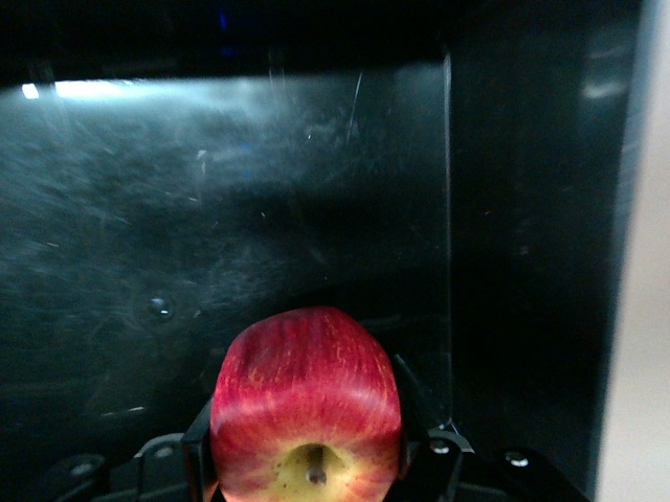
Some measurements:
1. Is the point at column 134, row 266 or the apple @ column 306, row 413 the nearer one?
apple @ column 306, row 413
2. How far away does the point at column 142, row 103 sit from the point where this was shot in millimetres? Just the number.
170
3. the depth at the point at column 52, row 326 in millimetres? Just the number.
189
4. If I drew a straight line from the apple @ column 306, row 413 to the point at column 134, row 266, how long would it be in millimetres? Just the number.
120
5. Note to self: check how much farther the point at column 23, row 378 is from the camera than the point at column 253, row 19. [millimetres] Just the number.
48
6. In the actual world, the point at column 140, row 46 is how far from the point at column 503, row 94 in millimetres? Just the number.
142
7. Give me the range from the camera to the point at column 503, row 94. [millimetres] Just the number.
154
